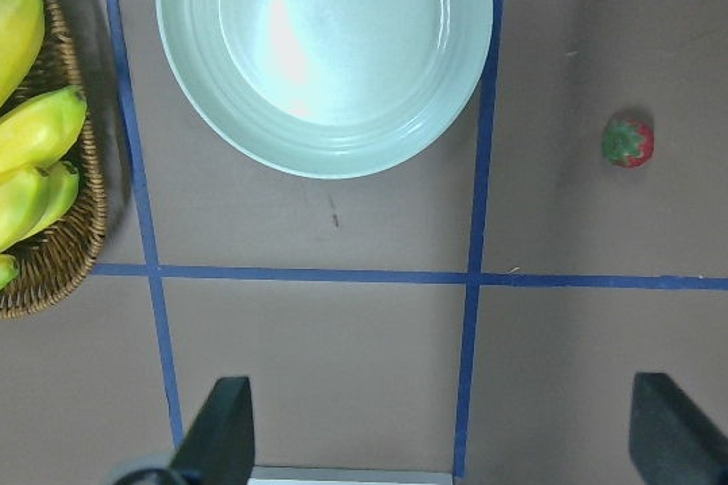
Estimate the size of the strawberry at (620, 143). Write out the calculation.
Real size ~ 3.0 cm
Edges: (603, 143), (653, 143)
Size in the image = 653 - 603 = 50 px
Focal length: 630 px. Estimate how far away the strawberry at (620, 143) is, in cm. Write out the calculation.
Depth = focal length * real size / size in the image = 630 * 3.0 / 50 = 37.8 cm
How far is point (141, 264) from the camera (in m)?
0.467
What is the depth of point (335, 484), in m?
0.533
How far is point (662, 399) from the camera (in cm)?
12.8
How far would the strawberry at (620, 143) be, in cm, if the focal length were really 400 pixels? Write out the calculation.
Depth = focal length * real size / size in the image = 400 * 3.0 / 50 = 24.0 cm
